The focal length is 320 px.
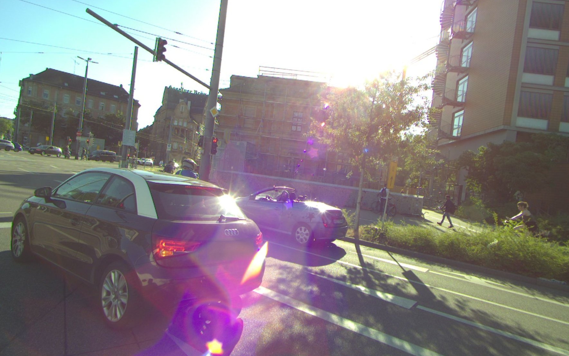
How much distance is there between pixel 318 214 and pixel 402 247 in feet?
10.9

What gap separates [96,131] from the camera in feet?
255

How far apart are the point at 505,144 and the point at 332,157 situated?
19.1m

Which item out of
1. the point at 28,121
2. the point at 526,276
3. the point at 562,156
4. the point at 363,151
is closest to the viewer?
the point at 526,276

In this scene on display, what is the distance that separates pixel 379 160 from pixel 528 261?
17.0 ft

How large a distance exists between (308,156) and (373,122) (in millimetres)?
27946

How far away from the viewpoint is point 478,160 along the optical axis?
85.2 feet

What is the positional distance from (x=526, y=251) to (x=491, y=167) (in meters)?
19.4

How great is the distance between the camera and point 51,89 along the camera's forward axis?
257 ft

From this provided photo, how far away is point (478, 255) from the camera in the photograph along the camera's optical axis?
839cm

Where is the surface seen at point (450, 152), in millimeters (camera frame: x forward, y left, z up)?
(34650, -18217, 2647)

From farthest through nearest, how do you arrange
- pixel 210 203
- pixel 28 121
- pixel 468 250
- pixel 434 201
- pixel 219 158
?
pixel 28 121 → pixel 434 201 → pixel 219 158 → pixel 468 250 → pixel 210 203

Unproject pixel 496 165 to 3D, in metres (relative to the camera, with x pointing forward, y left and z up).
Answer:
(23.62, -15.95, 0.90)

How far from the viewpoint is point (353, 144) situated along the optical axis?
1061cm

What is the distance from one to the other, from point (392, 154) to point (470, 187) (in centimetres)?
1959

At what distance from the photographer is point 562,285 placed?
7164 mm

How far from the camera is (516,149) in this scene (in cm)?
2353

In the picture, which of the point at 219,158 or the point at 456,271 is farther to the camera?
the point at 219,158

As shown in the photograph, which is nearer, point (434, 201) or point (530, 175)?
point (530, 175)

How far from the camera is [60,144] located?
264 ft

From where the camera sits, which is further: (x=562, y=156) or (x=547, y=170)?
(x=547, y=170)

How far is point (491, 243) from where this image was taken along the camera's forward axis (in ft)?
28.6

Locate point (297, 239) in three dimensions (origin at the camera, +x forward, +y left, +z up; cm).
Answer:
(832, -35, -156)
